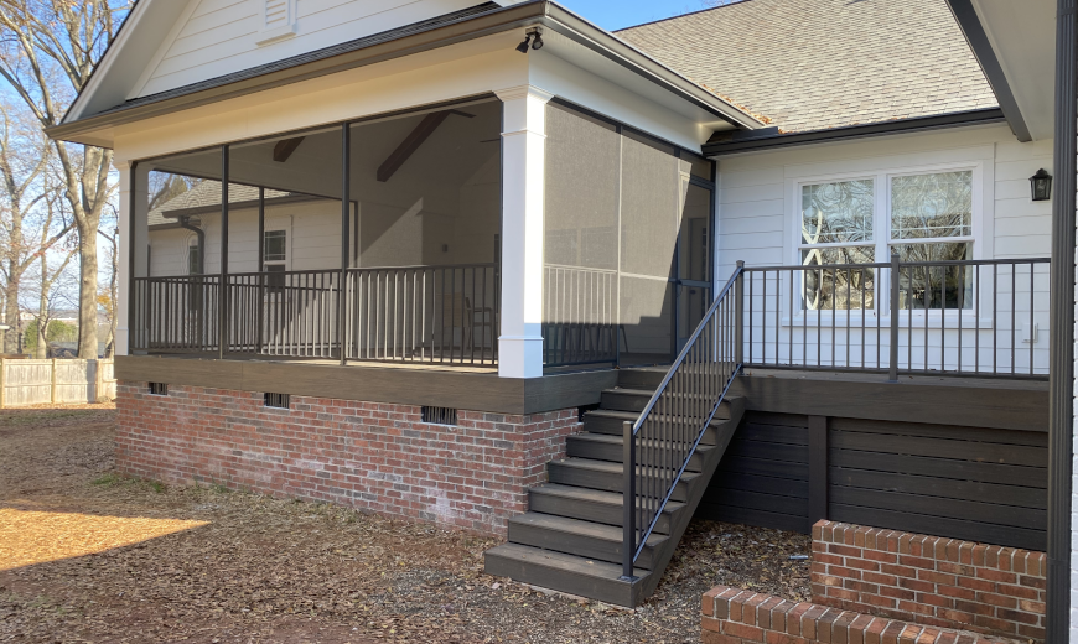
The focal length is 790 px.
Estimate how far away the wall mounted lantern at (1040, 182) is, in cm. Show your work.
Endpoints: (1041, 168), (1041, 200)
Actual size ≈ 30.4 cm
Size in pixels = 200 - 168 = 32 px
Distance = focal length · actual size / size in pixels = 790 · 30.4 / 32 = 750.5 cm
